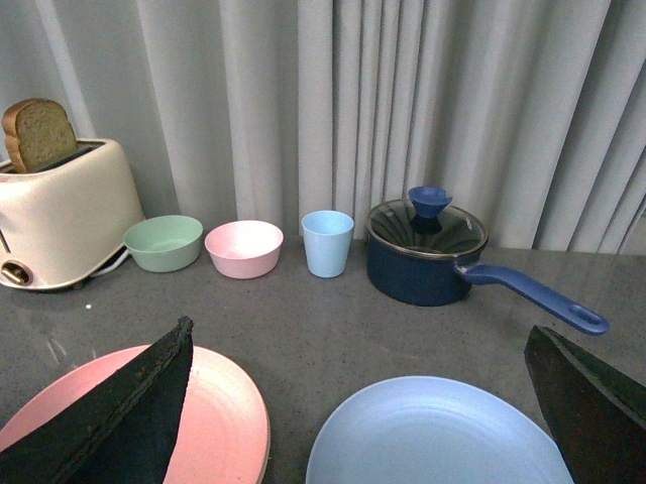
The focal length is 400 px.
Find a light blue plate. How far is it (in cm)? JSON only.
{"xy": [439, 435], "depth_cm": 37.4}
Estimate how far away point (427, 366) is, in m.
0.45
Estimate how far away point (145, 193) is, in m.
0.73
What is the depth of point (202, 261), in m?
0.63
